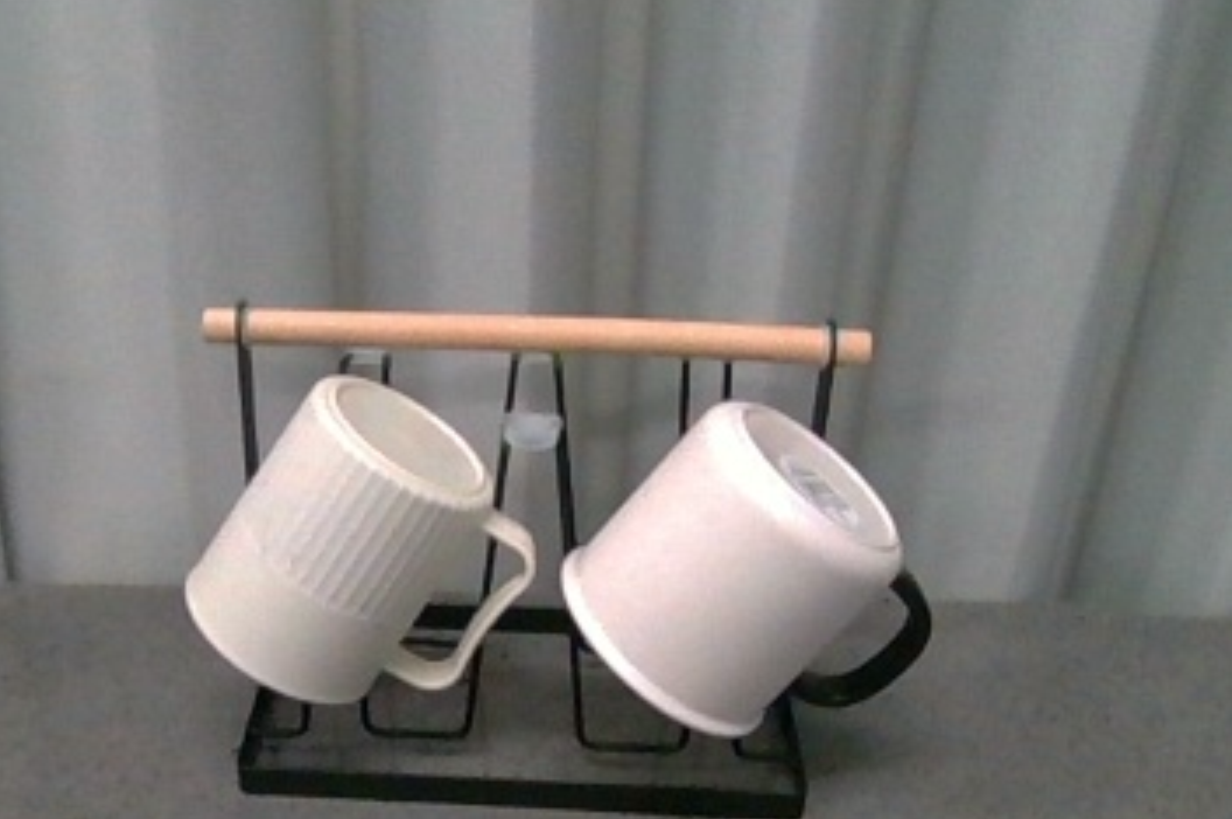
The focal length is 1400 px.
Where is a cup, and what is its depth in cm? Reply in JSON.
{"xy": [365, 502], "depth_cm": 48.6}
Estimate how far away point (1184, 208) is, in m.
0.631
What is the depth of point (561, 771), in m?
0.571
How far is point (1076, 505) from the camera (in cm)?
70.0
